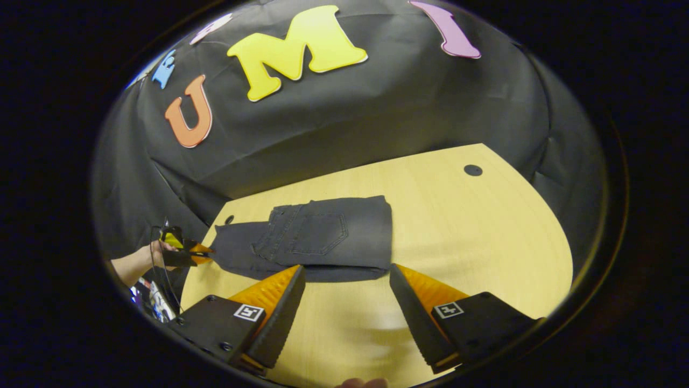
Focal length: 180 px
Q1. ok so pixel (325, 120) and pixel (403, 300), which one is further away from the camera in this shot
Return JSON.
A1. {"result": "pixel (325, 120)"}

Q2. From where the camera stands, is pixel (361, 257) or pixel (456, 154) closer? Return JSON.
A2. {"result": "pixel (361, 257)"}

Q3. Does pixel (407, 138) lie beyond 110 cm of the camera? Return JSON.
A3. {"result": false}

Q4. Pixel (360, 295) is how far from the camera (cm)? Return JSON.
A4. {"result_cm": 25.7}

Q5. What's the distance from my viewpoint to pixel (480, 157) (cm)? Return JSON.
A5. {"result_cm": 39.4}

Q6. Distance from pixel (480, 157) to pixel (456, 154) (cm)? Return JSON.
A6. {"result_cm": 8.2}

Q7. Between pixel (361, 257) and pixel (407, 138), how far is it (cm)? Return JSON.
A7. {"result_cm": 40.5}

